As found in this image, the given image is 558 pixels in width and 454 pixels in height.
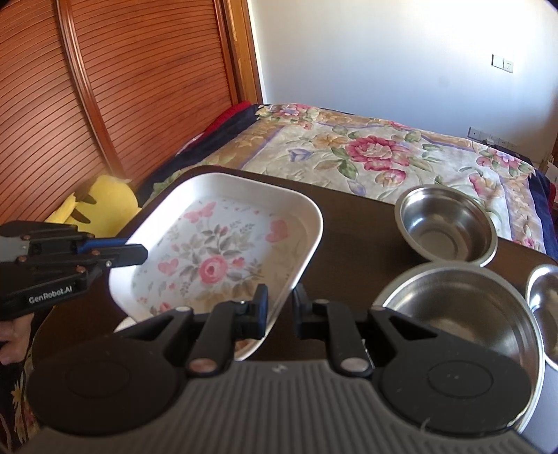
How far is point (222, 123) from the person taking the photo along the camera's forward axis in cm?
105.8

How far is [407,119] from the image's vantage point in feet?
5.39

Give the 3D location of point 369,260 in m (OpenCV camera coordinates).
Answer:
(0.095, 0.034, 0.270)

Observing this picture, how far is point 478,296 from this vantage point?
0.18 meters

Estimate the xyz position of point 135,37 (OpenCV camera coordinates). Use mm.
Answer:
(-503, -652, 584)

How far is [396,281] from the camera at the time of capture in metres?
0.18

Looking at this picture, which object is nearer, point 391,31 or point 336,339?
point 336,339

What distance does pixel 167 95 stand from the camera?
0.81 meters

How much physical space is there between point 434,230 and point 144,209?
444mm

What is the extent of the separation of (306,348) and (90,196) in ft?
2.33

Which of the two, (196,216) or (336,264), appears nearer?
(196,216)

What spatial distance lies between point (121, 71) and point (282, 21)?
152.0 cm

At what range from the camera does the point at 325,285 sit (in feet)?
0.84

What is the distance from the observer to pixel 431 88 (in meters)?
1.38

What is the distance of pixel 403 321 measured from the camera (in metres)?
0.08

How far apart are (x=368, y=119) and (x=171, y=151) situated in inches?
36.22

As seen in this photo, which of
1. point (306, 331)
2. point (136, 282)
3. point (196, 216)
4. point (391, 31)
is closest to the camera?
point (306, 331)

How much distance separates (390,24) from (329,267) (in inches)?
72.21

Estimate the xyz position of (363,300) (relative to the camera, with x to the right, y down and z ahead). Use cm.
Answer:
(8.0, 6.9, 23.9)

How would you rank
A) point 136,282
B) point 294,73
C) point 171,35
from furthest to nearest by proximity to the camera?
point 294,73 > point 171,35 > point 136,282

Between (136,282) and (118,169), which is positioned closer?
(136,282)

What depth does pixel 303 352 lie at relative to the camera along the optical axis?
211 mm

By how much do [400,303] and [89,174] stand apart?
91.3cm
